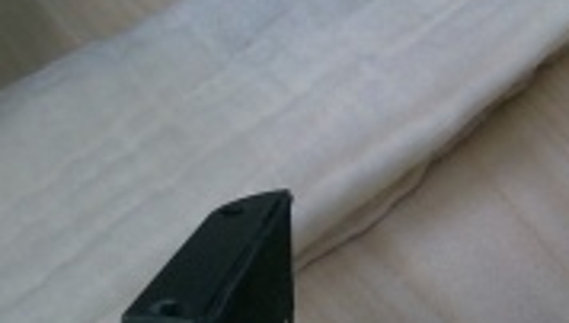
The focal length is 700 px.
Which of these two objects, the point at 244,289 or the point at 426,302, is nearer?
the point at 244,289

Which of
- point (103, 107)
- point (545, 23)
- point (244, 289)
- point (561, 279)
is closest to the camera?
point (244, 289)

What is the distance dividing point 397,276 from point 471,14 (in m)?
0.065

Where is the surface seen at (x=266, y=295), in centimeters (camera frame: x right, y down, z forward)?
(-0.2, 1.6, 8.3)

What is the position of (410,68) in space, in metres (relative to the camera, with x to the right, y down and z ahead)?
(0.028, -0.021, 0.153)

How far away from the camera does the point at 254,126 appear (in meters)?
0.160

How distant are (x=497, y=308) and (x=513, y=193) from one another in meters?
0.026

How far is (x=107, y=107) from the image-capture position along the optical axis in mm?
171

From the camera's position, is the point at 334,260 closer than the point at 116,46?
Yes

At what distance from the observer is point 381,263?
13.7 centimetres

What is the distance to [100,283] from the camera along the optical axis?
0.146 m

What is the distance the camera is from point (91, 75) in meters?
0.177

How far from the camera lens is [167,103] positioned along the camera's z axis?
0.168 m

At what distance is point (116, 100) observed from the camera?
0.171 m

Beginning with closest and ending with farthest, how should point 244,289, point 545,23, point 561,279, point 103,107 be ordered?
1. point 244,289
2. point 561,279
3. point 545,23
4. point 103,107

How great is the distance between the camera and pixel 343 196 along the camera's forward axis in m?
0.144

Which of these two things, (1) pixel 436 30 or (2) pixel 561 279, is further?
(1) pixel 436 30

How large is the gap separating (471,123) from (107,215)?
80mm

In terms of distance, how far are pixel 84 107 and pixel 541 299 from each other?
0.111 meters

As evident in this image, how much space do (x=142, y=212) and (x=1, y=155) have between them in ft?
0.123

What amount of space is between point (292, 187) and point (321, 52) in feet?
0.119

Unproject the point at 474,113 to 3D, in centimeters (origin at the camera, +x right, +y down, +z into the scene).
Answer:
(4.1, -1.1, 14.7)

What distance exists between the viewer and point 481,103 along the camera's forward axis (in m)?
0.146
